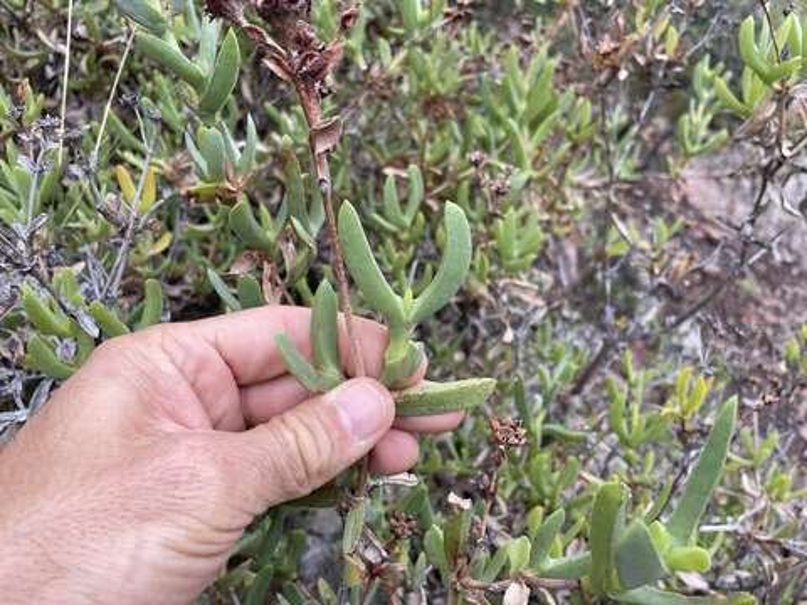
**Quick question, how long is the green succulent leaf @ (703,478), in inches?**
I'd put the green succulent leaf @ (703,478) at 1.5 in.

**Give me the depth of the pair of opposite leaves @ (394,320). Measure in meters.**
Roughly 0.359 m.

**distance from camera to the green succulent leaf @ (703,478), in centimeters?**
Roughly 32.7 cm.

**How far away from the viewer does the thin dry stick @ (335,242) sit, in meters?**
Somewhere near 0.350 m.

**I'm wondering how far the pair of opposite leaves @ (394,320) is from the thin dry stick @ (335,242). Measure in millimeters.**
27 mm

